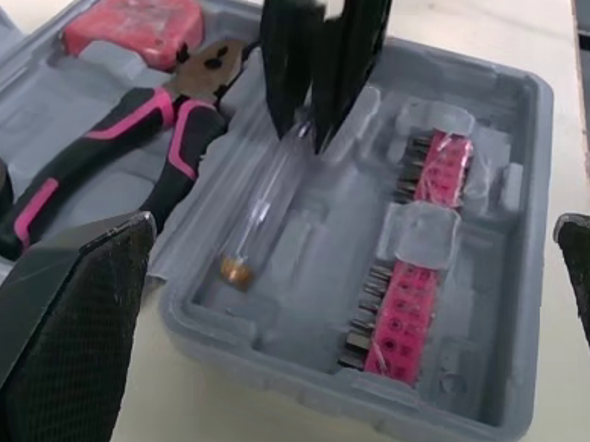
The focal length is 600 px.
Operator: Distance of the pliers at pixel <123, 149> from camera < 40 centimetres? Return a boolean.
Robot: true
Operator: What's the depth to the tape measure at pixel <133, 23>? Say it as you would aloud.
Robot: twenty-nine centimetres
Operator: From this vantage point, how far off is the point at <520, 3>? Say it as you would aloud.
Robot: thirty-nine centimetres
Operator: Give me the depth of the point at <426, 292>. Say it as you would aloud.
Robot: twenty-one centimetres
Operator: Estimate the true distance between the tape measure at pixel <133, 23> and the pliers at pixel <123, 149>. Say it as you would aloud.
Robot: nine centimetres
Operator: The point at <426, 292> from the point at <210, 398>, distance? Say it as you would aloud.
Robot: eight centimetres
